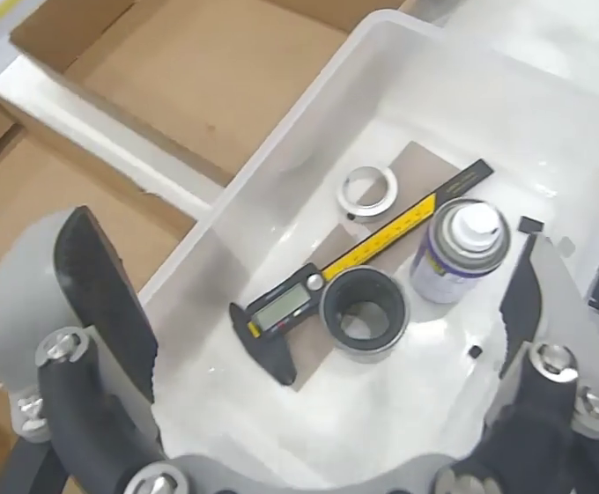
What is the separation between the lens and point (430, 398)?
287 mm

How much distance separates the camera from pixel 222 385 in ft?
1.017

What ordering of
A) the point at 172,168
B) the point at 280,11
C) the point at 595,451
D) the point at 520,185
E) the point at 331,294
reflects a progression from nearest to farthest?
1. the point at 595,451
2. the point at 331,294
3. the point at 520,185
4. the point at 172,168
5. the point at 280,11

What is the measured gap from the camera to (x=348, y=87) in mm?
299

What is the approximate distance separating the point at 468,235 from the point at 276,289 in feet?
0.480

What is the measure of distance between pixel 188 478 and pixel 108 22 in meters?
0.520

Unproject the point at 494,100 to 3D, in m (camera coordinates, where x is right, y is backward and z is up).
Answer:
(0.139, -0.286, 0.104)

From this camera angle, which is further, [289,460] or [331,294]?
[289,460]

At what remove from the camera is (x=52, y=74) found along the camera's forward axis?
373mm

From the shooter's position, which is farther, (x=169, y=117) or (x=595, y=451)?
(x=169, y=117)

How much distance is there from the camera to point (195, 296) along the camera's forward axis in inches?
10.88

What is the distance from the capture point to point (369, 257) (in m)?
0.318

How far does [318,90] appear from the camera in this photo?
26.7 cm

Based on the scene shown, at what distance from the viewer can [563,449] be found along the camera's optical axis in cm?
7.2

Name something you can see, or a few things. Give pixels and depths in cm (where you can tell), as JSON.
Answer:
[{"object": "black ring", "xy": [365, 312]}, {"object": "spray can", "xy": [462, 249], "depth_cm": 21.6}]

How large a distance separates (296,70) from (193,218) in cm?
19.7

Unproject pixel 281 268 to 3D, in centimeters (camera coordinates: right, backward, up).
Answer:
(-1.4, -33.1, -1.6)

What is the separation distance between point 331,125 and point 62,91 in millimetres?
311
